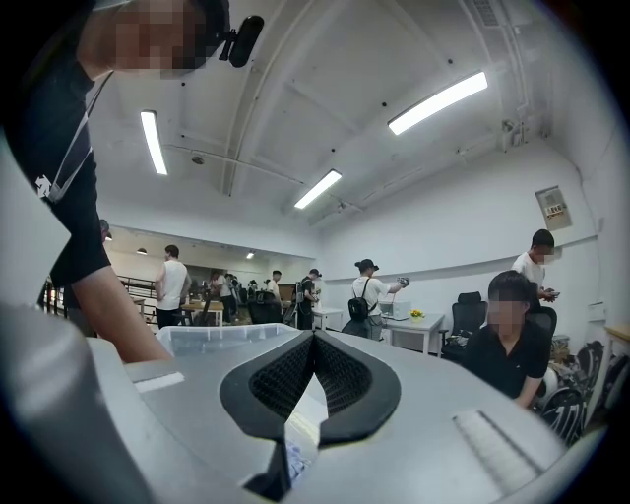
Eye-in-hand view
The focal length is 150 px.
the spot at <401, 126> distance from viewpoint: 113 centimetres
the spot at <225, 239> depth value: 313 centimetres
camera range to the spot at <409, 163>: 206 centimetres
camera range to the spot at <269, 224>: 375 centimetres
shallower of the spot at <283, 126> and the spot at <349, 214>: the spot at <283, 126>
